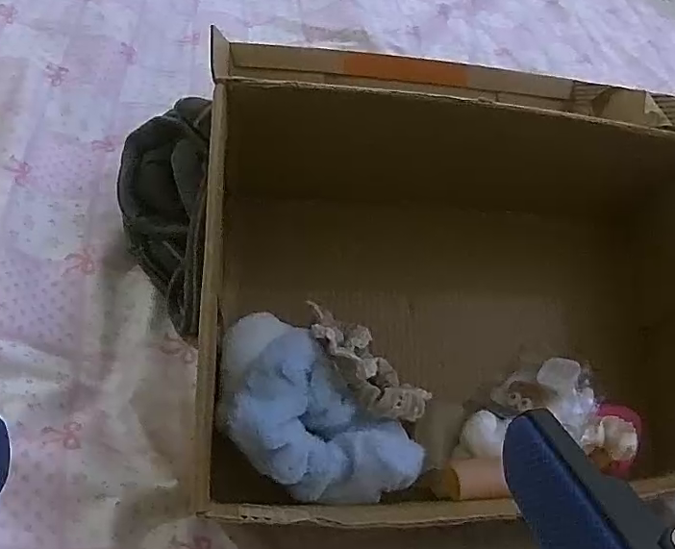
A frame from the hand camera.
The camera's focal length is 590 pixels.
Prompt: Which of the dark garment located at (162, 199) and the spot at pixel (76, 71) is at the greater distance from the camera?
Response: the spot at pixel (76, 71)

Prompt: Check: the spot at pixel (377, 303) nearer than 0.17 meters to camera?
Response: no

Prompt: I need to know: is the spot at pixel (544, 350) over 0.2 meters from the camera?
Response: yes

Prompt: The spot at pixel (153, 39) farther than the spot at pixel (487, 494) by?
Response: 0.273 meters

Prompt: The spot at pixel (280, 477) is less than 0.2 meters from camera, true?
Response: no

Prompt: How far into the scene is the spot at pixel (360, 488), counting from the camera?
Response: 0.256 meters

